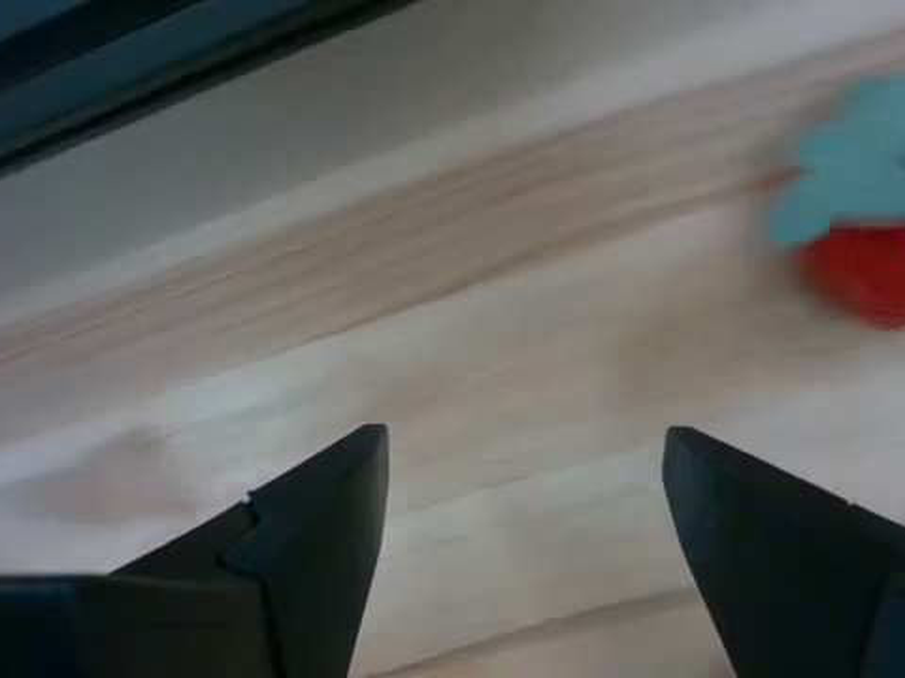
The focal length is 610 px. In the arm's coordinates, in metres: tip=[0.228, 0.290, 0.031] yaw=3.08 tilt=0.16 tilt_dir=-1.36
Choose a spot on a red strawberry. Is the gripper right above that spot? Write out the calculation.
Red strawberry: at (868, 266)
Where the gripper would land: (524, 406)
Error right in the image ≈ 0.068 m
Error up in the image ≈ 0.031 m
Image right, in the arm's axes = (cos(yaw), sin(yaw)) = (cos(3.08), sin(3.08)) = (-0.998, 0.062)
Image up, in the arm's axes = (-sin(yaw), cos(yaw)) = (-0.062, -0.998)
Move = error right * image right + error up * image up = 0.068 * (-0.998, 0.062) + 0.031 * (-0.062, -0.998) = (-0.070, -0.027) m
Target = tip + move = (0.228, 0.290) + (-0.070, -0.027) = (0.158, 0.263) m
Length of the move = sqrt((-0.070)^2 + (-0.027)^2) = 0.075 m
Lined up (within 0.02 m)? 0.075 >= 0.02, so no
